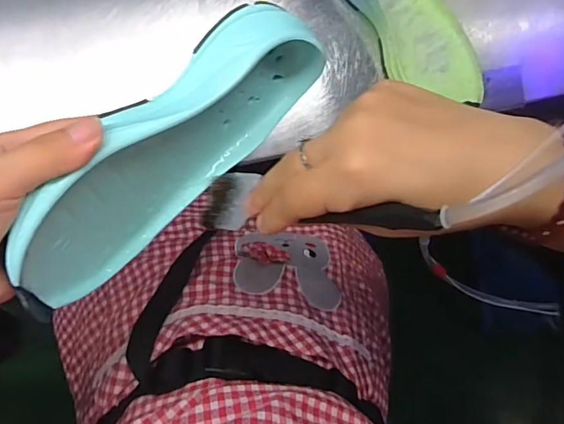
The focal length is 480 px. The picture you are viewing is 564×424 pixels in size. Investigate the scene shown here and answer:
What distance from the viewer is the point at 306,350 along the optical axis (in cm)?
37.9

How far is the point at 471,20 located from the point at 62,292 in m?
0.51

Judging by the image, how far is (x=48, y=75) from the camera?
47.5cm

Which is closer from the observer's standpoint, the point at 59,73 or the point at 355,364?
the point at 355,364

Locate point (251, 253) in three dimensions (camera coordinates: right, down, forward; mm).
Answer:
(-28, 38, 435)

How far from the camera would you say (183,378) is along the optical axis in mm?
358

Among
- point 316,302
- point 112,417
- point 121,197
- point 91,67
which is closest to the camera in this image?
point 121,197

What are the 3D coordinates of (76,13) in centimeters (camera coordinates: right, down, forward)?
(-20.4, -19.7, 46.9)

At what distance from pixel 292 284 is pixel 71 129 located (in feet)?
0.89

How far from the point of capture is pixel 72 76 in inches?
18.86

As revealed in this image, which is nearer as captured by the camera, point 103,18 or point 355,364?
point 355,364

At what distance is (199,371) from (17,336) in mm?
132

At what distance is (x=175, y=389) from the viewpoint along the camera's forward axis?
0.35 metres

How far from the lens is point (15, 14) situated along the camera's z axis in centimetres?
46.0

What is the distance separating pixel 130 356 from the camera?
0.38m

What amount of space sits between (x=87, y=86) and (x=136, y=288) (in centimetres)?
21.1

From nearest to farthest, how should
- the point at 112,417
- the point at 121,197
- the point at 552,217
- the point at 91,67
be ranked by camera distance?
the point at 552,217, the point at 121,197, the point at 112,417, the point at 91,67

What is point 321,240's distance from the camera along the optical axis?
1.660 ft

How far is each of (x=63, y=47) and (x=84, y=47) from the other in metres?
0.02

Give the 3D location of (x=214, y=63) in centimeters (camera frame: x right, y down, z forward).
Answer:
(-3.6, -7.9, 25.5)

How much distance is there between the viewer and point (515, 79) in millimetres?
564

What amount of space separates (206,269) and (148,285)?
5.9cm

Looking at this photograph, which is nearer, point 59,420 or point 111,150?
point 111,150
